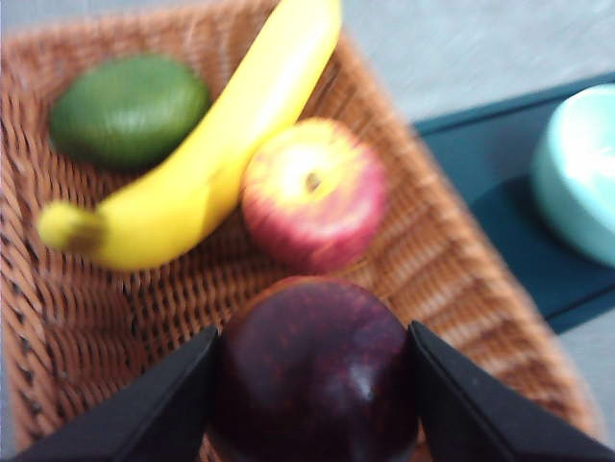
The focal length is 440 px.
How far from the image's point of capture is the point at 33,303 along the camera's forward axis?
165 millimetres

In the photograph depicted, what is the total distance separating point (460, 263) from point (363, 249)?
46 mm

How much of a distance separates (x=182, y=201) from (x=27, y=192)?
65 millimetres

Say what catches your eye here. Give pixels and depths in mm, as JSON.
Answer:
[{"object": "basket", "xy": [57, 319], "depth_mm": 171}]

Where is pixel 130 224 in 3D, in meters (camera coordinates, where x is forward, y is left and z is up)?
(0.175, 0.074, 0.003)

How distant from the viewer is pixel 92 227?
0.508ft

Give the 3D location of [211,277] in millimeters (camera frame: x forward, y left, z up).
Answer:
(232, 55, -25)

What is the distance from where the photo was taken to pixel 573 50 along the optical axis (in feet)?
1.275

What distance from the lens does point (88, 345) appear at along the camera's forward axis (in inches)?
7.09

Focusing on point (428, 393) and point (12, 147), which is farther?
point (12, 147)

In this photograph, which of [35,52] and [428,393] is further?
[35,52]

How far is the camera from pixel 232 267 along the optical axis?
237mm

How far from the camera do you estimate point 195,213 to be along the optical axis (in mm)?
204

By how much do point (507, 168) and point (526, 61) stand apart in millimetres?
126

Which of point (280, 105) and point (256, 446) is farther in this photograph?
point (280, 105)

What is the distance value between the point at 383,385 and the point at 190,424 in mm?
44

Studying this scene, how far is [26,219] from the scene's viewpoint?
0.602 ft

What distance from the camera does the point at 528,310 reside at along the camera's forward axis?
0.620ft
